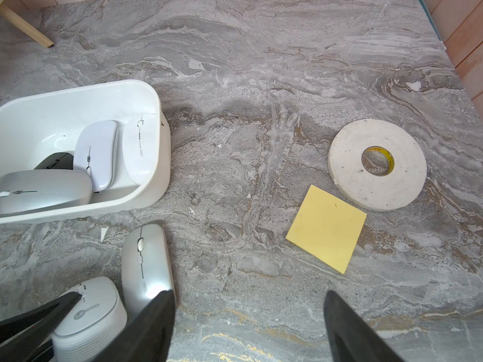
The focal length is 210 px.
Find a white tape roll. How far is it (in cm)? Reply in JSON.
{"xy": [379, 192], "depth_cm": 26.7}
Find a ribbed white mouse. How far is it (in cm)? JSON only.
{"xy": [92, 318], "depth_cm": 19.5}
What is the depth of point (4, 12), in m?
0.342
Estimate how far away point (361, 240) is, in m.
0.260
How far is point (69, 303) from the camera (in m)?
0.198
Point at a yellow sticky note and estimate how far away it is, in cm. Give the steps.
Pixel: (327, 228)
Edge pixels: (313, 255), (342, 200)
Size in pixels = sqrt((342 - 313)^2 + (255 - 200)^2) = 62 px
True size ≈ 7.6 cm
Distance = focal length * true size / size in pixels = 210 * 7.6 / 62 = 25.7 cm
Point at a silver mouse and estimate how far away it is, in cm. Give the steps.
Pixel: (145, 257)
Edge pixels: (121, 275), (170, 267)
Size in pixels = sqrt((170 - 121)^2 + (275 - 267)^2) = 50 px
True size ≈ 5.8 cm
Distance = focal length * true size / size in pixels = 210 * 5.8 / 50 = 24.4 cm
